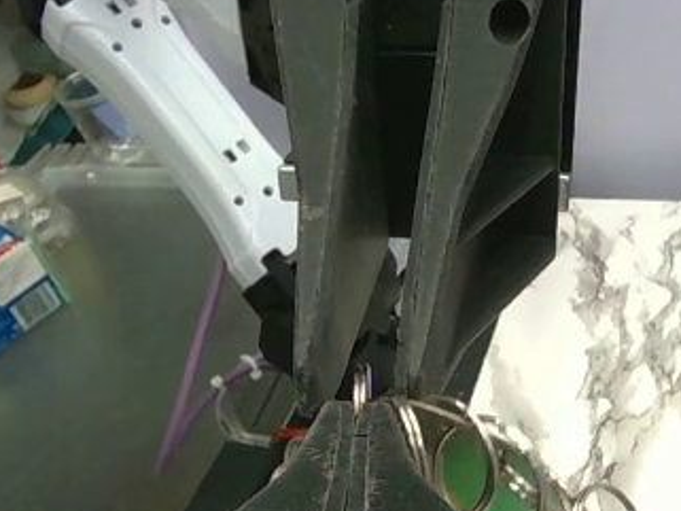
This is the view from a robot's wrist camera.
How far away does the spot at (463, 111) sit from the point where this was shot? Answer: 16.4 centimeters
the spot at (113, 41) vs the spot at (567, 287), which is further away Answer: the spot at (567, 287)
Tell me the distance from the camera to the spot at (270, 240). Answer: 49.2 centimeters
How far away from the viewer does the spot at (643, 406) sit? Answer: 53.0 centimeters
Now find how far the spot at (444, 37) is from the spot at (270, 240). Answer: 33.1 centimeters
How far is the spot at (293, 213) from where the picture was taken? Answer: 50.2 centimeters
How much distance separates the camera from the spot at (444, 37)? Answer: 16.9 centimeters
